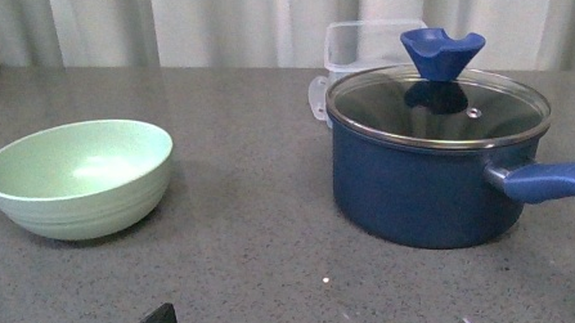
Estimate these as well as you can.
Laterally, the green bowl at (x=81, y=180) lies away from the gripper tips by 22.9 cm left.
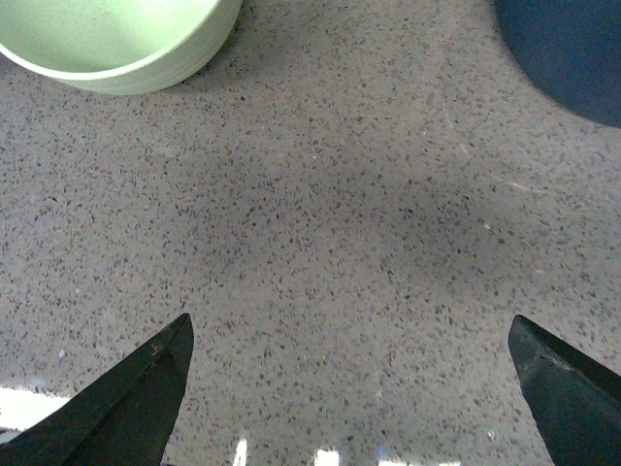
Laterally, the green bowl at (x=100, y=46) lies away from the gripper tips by 13.3 cm left.
